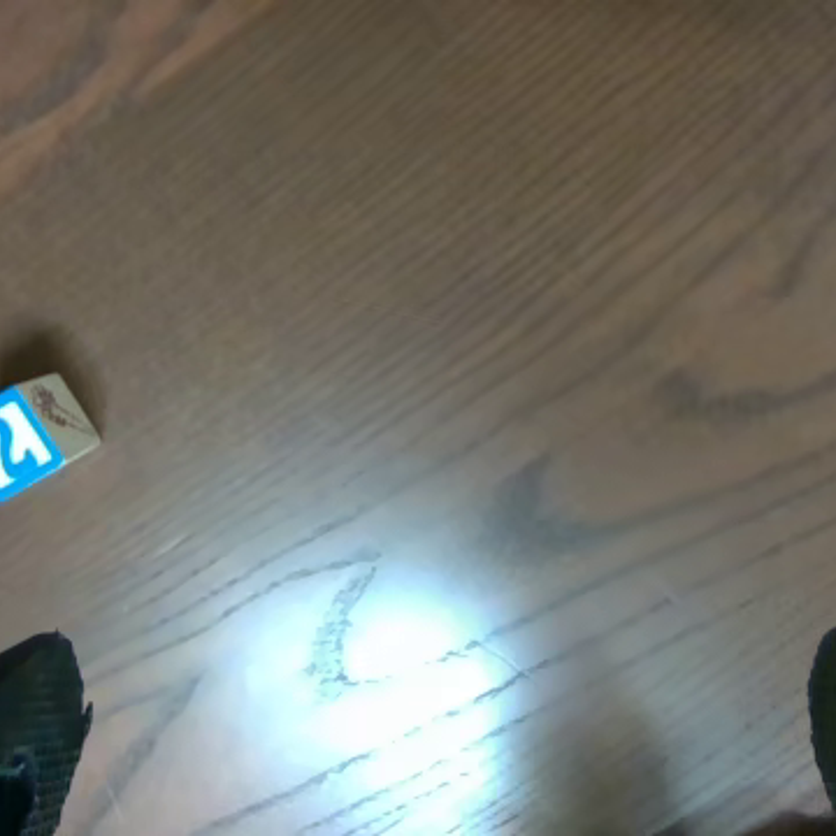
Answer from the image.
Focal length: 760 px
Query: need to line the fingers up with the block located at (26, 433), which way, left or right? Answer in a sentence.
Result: The answer is left.
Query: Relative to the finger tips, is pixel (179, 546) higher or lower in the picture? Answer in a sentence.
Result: In the picture, pixel (179, 546) appears higher than the finger tips.
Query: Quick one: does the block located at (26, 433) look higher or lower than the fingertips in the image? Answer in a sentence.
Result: The block located at (26, 433) is higher in the image.
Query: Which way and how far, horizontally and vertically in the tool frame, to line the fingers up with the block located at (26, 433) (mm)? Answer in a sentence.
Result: It's 133mm left and 35mm down in the gripper's frame.
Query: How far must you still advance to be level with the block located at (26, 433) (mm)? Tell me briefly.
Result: Around 145mm forward.
